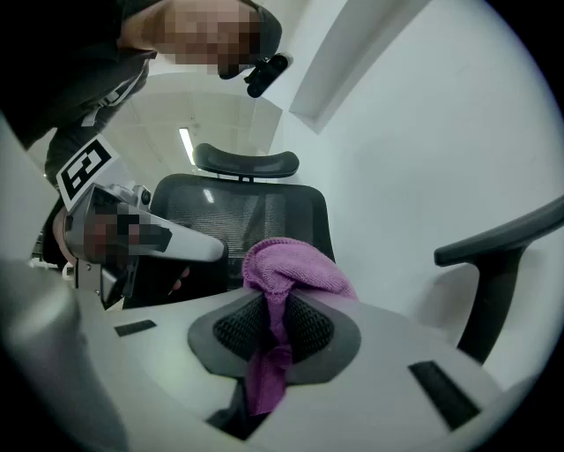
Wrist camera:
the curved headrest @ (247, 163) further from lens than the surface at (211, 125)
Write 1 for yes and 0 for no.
0
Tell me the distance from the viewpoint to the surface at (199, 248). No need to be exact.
0.1 m
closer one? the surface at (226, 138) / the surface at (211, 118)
the surface at (211, 118)
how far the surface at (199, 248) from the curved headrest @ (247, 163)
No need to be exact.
0.4 m
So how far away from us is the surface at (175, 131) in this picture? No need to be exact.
2.3 m
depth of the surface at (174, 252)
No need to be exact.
0.1 m
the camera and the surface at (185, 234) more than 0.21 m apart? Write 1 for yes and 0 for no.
0
